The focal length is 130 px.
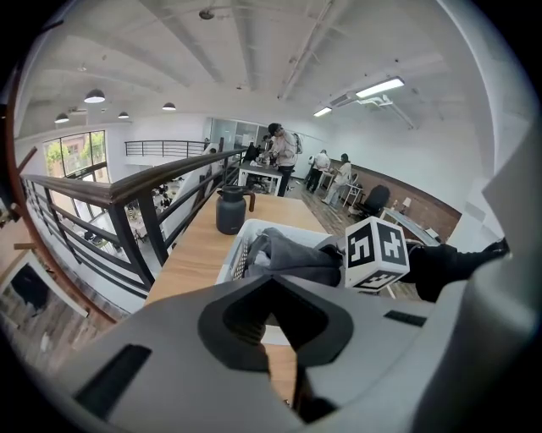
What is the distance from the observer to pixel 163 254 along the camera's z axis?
52.6 cm

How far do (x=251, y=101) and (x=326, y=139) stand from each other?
3.601 metres

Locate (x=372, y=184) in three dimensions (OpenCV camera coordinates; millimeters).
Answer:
(2932, -849, 3063)

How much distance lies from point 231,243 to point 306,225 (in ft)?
1.629

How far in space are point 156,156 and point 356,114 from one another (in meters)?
8.534

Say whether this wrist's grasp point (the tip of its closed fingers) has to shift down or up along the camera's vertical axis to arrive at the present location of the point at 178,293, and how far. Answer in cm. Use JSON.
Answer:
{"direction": "down", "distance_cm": 18.3}

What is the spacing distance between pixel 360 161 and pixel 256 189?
3463 mm

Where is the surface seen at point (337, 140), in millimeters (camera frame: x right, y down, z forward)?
(2820, -3096, 4579)

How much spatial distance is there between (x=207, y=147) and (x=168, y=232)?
3.283 m

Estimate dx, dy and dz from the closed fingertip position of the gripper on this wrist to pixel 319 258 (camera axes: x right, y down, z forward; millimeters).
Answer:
(77, 23, 96)

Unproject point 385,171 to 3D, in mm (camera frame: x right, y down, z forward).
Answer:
(3051, -1139, 2603)

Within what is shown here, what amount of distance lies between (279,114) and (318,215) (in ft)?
15.008

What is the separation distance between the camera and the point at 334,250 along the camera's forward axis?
0.227 m

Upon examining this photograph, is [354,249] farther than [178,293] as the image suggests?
No

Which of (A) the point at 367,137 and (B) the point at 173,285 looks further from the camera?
(A) the point at 367,137

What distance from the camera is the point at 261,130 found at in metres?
5.024

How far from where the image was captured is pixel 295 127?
479.0 centimetres

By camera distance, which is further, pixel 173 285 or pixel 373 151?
pixel 373 151

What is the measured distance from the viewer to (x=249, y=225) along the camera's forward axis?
330 millimetres

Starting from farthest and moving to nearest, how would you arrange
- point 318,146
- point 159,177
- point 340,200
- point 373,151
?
point 318,146, point 340,200, point 373,151, point 159,177

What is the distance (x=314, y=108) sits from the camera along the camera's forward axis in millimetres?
4297

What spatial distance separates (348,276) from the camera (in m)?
0.146

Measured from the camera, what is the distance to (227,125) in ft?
15.796

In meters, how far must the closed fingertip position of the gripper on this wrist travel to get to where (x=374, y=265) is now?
0.109

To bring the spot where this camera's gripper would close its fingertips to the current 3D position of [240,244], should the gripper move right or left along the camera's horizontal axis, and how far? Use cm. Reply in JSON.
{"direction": "left", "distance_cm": 7.3}

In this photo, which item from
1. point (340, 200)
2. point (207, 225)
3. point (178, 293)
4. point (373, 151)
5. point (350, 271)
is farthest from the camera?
point (340, 200)

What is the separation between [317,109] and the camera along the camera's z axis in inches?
167.16
